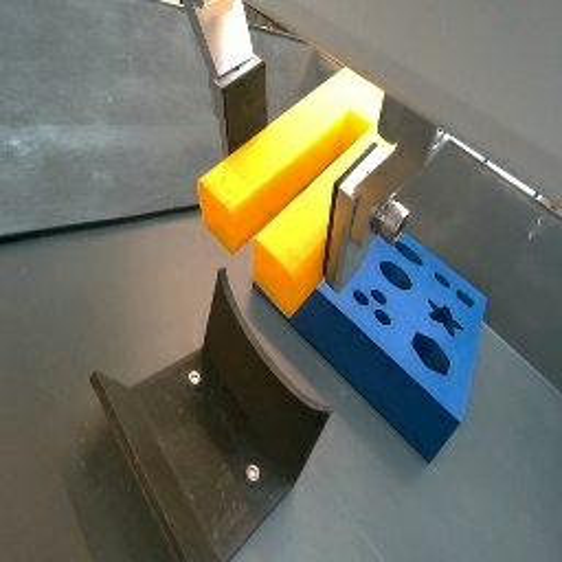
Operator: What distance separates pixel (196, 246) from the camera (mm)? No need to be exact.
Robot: 409 millimetres
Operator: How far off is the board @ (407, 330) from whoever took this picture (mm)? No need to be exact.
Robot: 355 millimetres
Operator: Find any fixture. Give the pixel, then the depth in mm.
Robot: (209, 431), 264 millimetres
